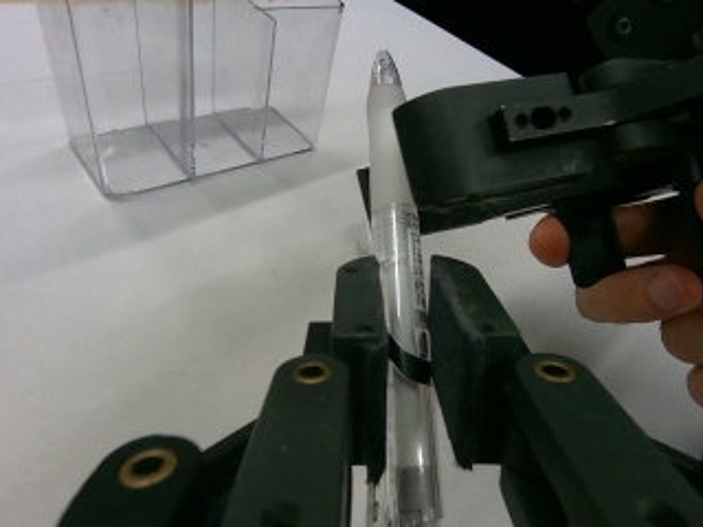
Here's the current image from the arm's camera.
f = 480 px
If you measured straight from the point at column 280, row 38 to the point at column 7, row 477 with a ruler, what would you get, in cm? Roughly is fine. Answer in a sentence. The 3D distance between the point at column 280, row 38 and the point at column 7, row 477 comes to 20cm.
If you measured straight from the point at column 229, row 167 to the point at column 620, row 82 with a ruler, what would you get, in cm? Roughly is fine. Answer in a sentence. The 3D distance between the point at column 229, row 167 and the point at column 620, row 82 comes to 21cm.
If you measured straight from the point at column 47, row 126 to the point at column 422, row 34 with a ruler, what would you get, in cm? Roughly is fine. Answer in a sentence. The 3D distance between the point at column 47, row 126 and the point at column 422, row 34 comes to 39cm.
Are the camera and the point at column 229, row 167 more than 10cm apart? yes
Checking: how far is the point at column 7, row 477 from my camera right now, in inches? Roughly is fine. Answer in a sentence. The distance from the camera to the point at column 7, row 477 is 6in.
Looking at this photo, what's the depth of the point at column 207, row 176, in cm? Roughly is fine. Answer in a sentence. The range from the camera to the point at column 207, row 176 is 26cm.
